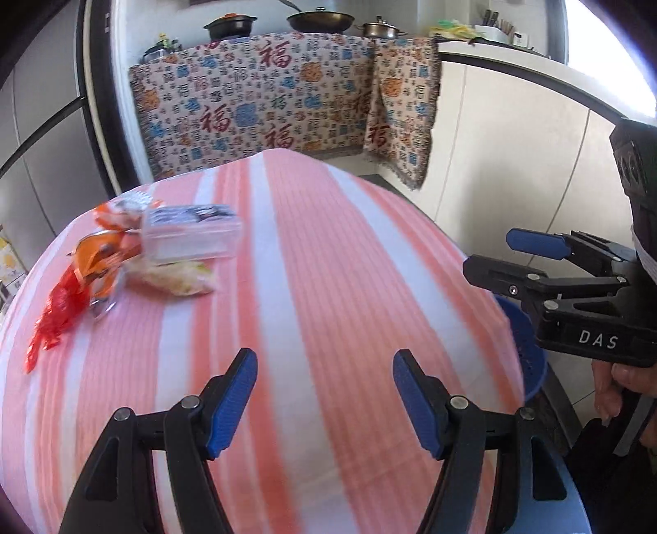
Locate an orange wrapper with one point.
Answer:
[103, 254]

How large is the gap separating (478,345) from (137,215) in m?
0.316

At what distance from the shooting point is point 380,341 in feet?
0.518

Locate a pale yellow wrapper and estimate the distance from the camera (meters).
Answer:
(173, 279), 0.163 meters

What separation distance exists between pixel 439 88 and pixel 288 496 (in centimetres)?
98.4

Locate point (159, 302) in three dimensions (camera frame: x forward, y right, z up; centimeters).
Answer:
(18.0, -13.9, -1.5)

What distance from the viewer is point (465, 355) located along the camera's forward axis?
0.145 meters

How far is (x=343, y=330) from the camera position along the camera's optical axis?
0.165 meters

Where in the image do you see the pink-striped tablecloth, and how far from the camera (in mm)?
(336, 287), 187 mm

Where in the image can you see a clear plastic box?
[191,231]

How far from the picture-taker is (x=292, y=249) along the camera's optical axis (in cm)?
21.8

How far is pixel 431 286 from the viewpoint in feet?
0.601

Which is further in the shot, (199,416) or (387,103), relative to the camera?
(387,103)

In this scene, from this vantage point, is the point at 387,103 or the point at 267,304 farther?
the point at 387,103

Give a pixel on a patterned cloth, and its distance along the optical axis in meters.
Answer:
(263, 107), 0.749 meters

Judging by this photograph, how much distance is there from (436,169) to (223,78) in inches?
32.61

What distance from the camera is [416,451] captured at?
11.1 cm

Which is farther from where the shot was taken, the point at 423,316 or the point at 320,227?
the point at 320,227

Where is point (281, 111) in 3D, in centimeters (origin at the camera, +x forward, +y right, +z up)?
(78.7, -16.7, 64.9)

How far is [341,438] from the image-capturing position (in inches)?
4.68

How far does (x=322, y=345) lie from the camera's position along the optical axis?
0.159 m

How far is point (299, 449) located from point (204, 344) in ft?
0.310
